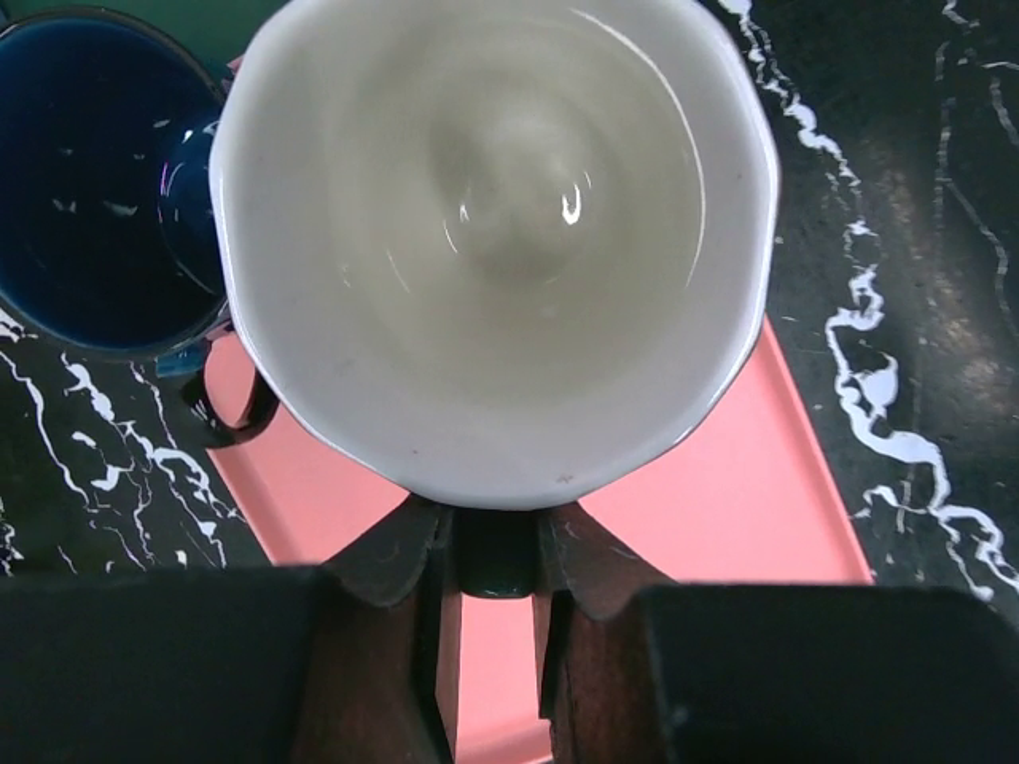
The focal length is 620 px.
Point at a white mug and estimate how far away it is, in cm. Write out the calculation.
Pixel: (398, 155)
Edges: (223, 254), (769, 254)
Span in the image = 769 − 223 = 546 px
Real span ≈ 8.0 cm
Depth = focal length × real span ÷ span in the image = 620 × 8.0 ÷ 546 = 9.1 cm
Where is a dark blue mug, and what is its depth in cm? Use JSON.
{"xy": [112, 269], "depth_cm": 20.6}
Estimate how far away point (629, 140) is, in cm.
9.6
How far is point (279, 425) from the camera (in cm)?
25.9
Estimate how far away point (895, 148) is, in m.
0.21
